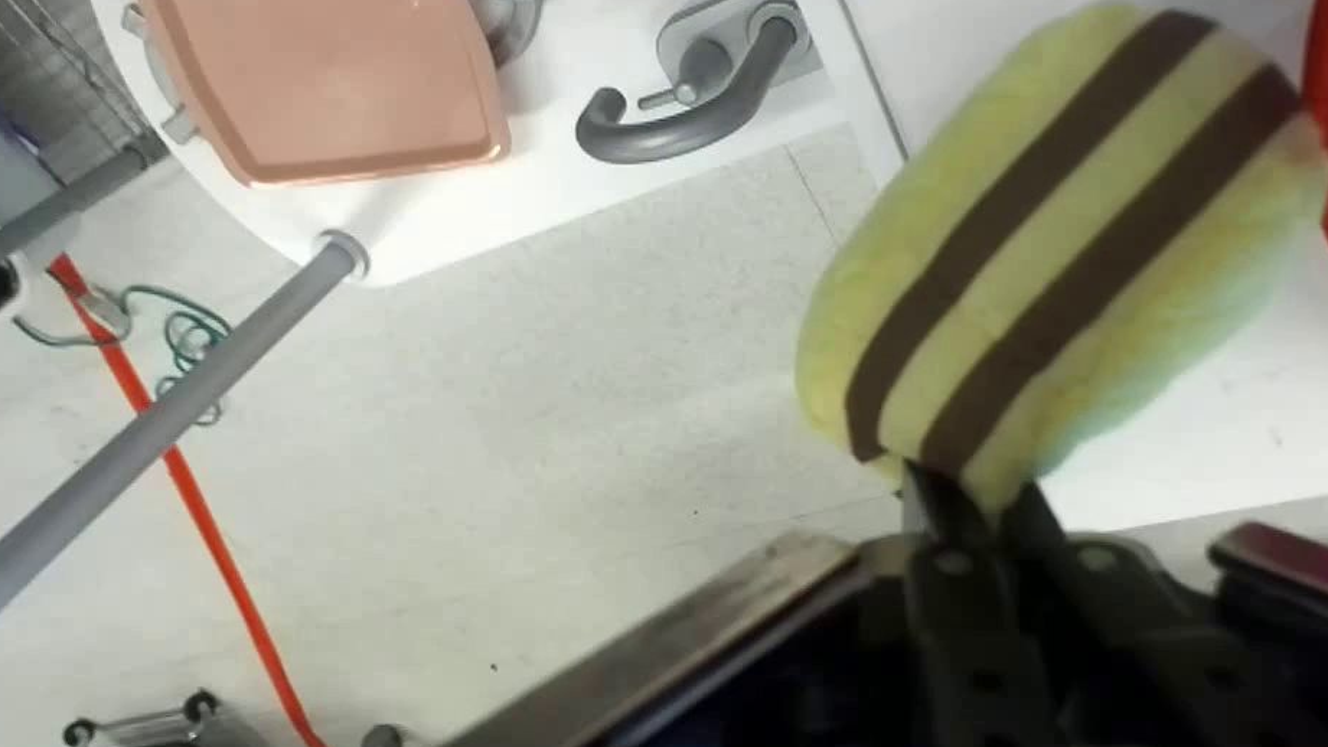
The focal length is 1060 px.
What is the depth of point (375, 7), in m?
0.629
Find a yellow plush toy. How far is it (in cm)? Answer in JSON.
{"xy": [1060, 255], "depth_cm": 14.0}
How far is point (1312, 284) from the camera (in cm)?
24.6
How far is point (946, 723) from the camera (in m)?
0.091
